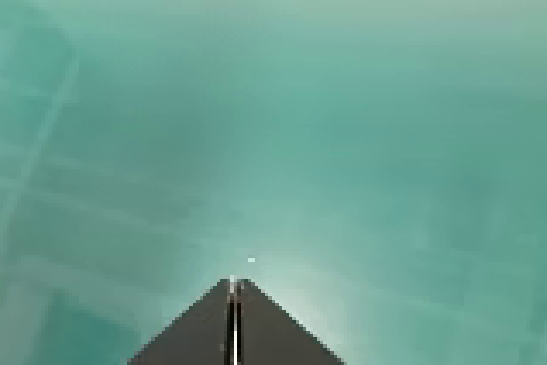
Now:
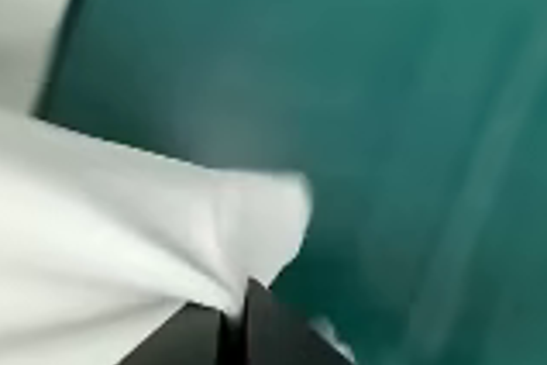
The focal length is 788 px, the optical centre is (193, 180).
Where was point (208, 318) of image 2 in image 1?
on the gripper
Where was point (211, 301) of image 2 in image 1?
moved
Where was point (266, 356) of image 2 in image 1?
on the gripper
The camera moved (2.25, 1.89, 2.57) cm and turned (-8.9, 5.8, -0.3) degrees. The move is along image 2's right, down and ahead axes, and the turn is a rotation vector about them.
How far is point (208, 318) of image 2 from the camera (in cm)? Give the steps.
In image 1: it moves with the camera, so can't triangulate
Estimated depth ≈ 14.3 cm
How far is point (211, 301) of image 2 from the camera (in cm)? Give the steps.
In image 1: it moved, so can't triangulate
Estimated depth ≈ 15.2 cm
